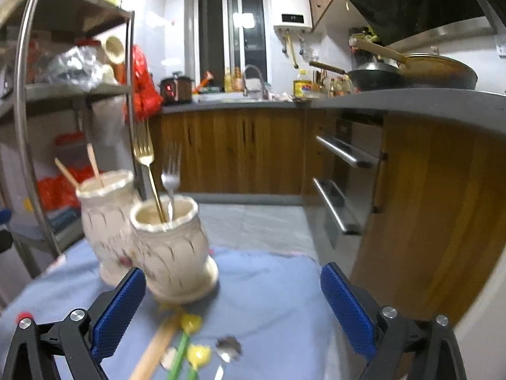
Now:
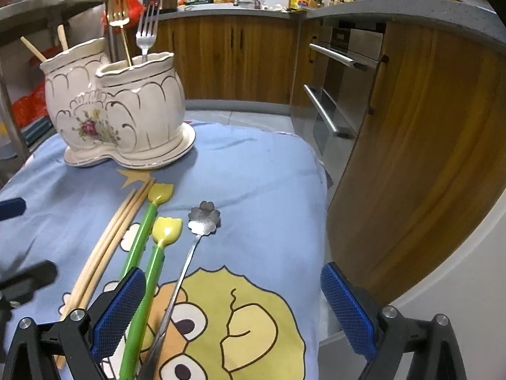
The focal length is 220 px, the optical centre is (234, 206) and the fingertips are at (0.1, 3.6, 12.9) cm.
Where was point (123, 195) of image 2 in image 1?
[158, 321]
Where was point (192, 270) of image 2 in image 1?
out of view
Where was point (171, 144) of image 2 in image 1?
[199, 282]
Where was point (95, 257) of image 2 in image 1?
[140, 373]
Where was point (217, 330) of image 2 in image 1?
out of view
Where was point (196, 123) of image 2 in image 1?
[217, 252]
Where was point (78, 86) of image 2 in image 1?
[115, 225]
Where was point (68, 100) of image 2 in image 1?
[106, 235]
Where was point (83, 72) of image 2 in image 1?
[118, 213]
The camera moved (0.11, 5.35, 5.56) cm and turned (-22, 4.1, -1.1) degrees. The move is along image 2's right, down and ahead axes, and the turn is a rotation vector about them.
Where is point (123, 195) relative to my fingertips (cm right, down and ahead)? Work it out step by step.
In image 1: (158, 321)
Lens distortion: too large to triangulate
Depth by eye ≈ 19.8 cm
Right of the camera ≈ -11.0 cm
Down from the camera ≈ -1.1 cm
From the fingertips = (right, down, depth) − fingertips = (-11.0, -1.1, 19.8) − (0.1, 3.6, 12.9) = (-11.1, -4.7, 6.9) cm
Between the fingers? no
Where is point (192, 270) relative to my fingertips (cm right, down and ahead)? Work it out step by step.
In image 1: out of view, so can't triangulate
Depth by eye ≈ 14.8 cm
Right of the camera ≈ -3.0 cm
Down from the camera ≈ 4.5 cm
From the fingertips = (right, down, depth) − fingertips = (-3.0, 4.5, 14.8) − (0.1, 3.6, 12.9) = (-3.1, 0.9, 1.9) cm
Between the fingers? no
